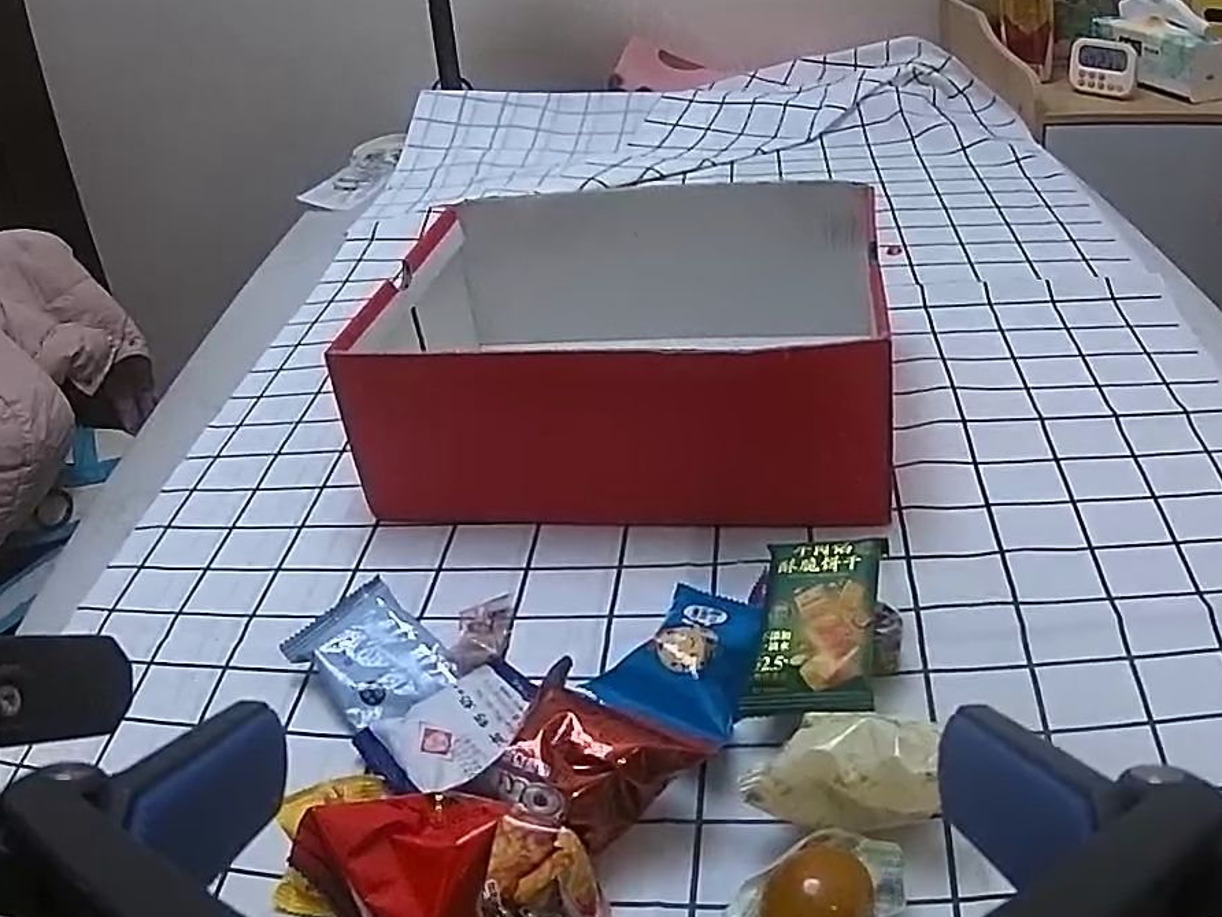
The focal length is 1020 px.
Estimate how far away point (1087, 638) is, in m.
0.418
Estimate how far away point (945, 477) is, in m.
0.530
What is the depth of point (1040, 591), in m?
0.449
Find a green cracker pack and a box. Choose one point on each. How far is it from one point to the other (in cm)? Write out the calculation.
Green cracker pack: at (818, 625), depth ≈ 39.9 cm
Box: at (626, 420), depth ≈ 48.6 cm
Gap across the image ≈ 11.4 cm
Depth gap = 48.6 - 39.9 = 8.7 cm
Straight-line distance = sqrt(gap across the image^2 + depth gap^2) = sqrt(11.4^2 + 8.7^2) = 14.3 cm
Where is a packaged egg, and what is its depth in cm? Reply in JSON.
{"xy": [818, 906], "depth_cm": 30.6}
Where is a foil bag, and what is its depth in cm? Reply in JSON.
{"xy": [599, 762], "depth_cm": 34.2}
